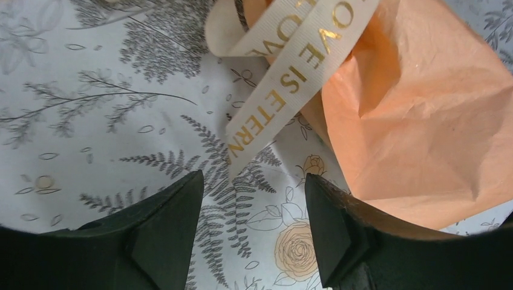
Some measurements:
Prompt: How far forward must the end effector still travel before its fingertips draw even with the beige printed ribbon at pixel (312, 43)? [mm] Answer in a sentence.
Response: Along the tool axis, the beige printed ribbon at pixel (312, 43) sits beyond the tool tip by 26 millimeters.

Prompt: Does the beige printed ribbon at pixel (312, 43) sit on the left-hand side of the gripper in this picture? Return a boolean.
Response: false

